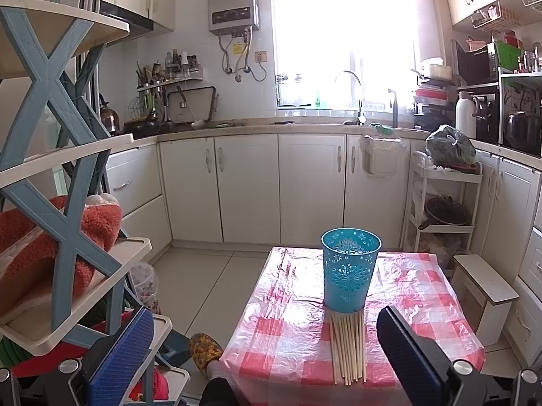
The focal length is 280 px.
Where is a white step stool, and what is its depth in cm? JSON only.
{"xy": [486, 292], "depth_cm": 80.0}
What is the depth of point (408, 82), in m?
1.64
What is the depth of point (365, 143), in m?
1.32
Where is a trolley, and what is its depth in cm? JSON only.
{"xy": [447, 173], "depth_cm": 109.1}
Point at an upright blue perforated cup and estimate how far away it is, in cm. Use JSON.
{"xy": [349, 269], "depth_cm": 53.5}
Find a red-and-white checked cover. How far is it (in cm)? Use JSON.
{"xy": [288, 337], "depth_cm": 52.4}
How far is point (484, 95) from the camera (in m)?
1.12
